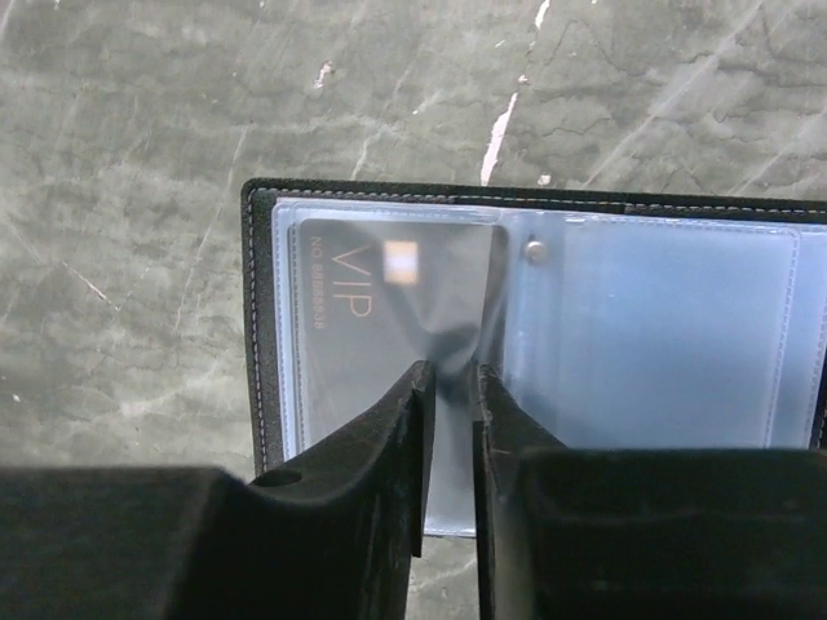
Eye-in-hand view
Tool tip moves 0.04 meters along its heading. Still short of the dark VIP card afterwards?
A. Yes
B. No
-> B
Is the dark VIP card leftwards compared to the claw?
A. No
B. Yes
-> B
